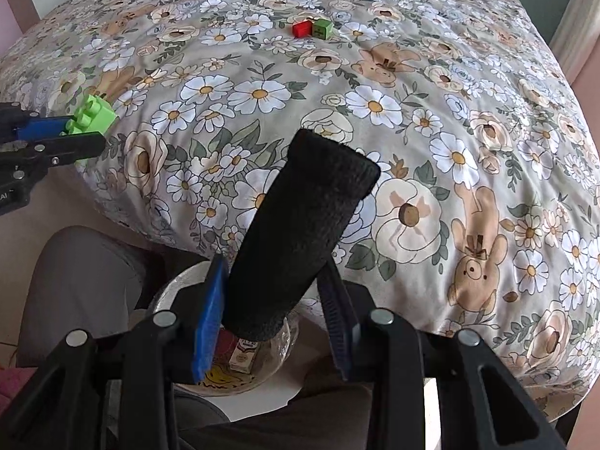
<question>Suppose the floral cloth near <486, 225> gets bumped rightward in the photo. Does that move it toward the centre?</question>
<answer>No</answer>
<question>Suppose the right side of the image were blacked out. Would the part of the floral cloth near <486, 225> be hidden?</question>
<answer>Yes</answer>
